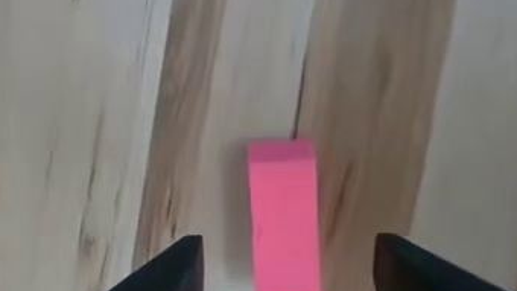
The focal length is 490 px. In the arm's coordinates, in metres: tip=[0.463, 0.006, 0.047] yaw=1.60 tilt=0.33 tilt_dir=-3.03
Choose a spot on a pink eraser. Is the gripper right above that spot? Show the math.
Pink eraser: at (283, 218)
Spot straight below the gripper: (288, 226)
Error right in the image ≈ -0.001 m
Error up in the image ≈ 0.003 m
Image right, in the arm's axes = (cos(yaw), sin(yaw)) = (cos(1.60), sin(1.60)) = (-0.029, 1.000)
Image up, in the arm's axes = (-sin(yaw), cos(yaw)) = (-1.000, -0.029)
Move = error right × image right + error up × image up = -0.001 × (-0.029, 1.000) + 0.003 × (-1.000, -0.029) = (-0.003, -0.001) m
New position = tip + move = (0.463, 0.006) + (-0.003, -0.001) = (0.460, 0.005) m
Length of the move = √((-0.003)² + (-0.001)²) = 0.003 m
Lined up (within 0.02 m)? 0.003 < 0.02, so yes
